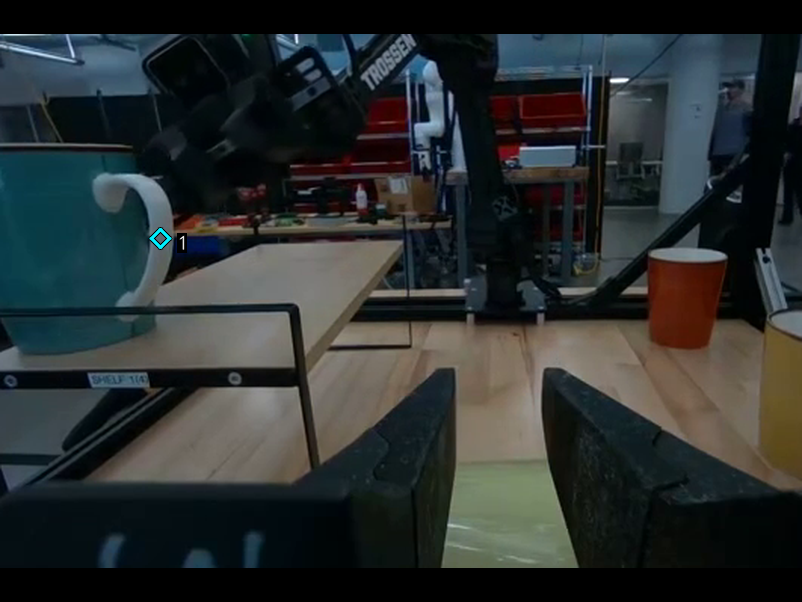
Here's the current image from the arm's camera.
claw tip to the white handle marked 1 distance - 26.3 cm
